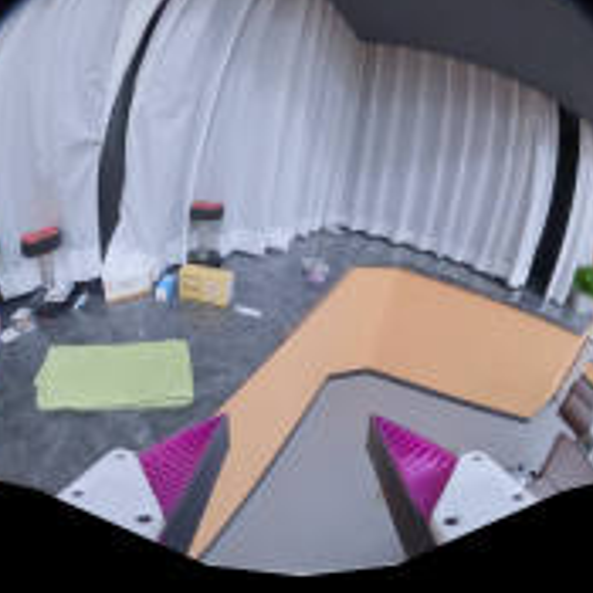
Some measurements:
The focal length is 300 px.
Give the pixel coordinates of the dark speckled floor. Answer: (262, 320)
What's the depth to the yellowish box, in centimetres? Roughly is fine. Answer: 91 cm.
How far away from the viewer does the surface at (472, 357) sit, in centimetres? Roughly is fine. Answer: 176 cm.
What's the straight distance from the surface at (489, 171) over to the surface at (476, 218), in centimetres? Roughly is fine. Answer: 38 cm.
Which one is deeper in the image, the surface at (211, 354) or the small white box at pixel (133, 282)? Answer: The small white box at pixel (133, 282).
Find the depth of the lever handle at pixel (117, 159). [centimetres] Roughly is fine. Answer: Can't see any lever handle.
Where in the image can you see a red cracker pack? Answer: Not in the image.
